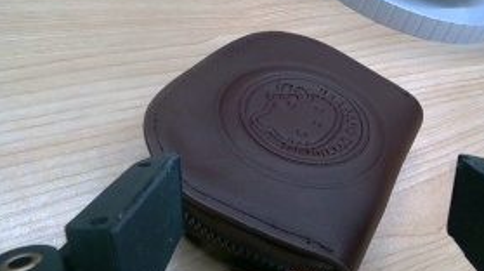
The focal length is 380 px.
Prompt: How far from the camera would you say the brown leather pouch seen at column 287, row 124 is?
Response: 0.134 m

Prompt: Give your best guess for how wide the brown leather pouch seen at column 287, row 124 is.
Response: 0.084 m

